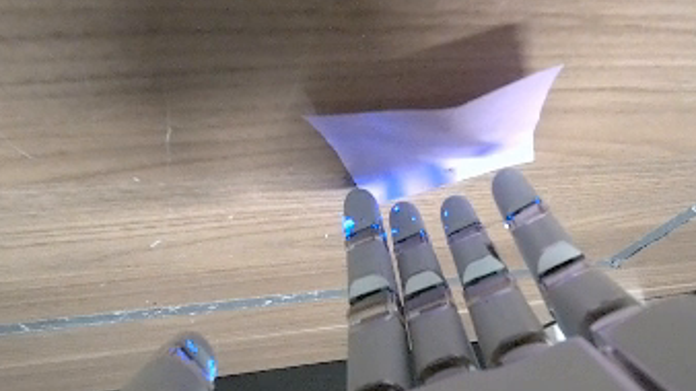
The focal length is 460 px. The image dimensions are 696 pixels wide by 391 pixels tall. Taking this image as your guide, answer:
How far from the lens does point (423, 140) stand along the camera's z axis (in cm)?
18.1

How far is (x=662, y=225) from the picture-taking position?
0.301 m

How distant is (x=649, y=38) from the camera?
0.499ft

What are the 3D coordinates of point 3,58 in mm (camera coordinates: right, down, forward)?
(-89, -31, 133)

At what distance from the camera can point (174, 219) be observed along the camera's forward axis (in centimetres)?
21.4

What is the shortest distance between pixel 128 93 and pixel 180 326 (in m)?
0.238

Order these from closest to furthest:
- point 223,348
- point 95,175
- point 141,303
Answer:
point 95,175 < point 141,303 < point 223,348

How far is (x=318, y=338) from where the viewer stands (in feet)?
1.443

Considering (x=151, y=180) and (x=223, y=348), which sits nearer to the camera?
(x=151, y=180)

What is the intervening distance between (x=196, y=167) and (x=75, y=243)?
3.29 inches

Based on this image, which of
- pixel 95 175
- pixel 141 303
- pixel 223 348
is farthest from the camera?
pixel 223 348

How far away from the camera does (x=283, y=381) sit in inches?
21.02

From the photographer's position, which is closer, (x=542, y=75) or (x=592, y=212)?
(x=542, y=75)

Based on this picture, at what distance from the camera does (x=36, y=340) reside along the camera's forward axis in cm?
33.1

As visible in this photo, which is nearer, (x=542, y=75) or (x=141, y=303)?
(x=542, y=75)

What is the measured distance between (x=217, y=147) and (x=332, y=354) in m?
0.393

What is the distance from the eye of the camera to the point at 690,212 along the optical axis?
0.289 metres

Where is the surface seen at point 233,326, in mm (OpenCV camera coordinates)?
(-91, 98, 366)

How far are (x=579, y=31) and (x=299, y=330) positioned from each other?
324 mm

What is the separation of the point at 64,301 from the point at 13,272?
0.047m

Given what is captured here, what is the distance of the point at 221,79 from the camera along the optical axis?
0.147 meters

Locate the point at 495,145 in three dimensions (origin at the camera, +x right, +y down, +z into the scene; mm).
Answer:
(61, -18, 188)
